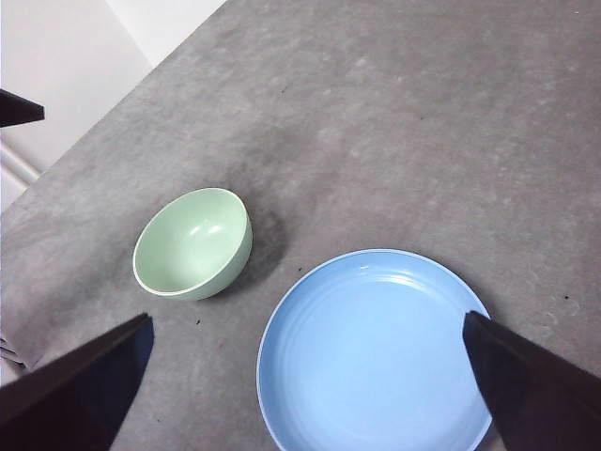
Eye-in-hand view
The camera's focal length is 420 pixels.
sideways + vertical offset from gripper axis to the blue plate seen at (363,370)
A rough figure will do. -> 5 cm to the right, then 17 cm down
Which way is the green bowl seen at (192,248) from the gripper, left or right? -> left
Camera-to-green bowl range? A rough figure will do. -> ~52 cm
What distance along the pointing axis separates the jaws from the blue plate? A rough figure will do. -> ~19 cm
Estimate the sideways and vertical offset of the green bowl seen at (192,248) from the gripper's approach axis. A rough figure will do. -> 14 cm to the left, then 14 cm down
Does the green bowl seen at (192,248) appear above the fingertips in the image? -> yes
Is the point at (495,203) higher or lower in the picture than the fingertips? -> higher
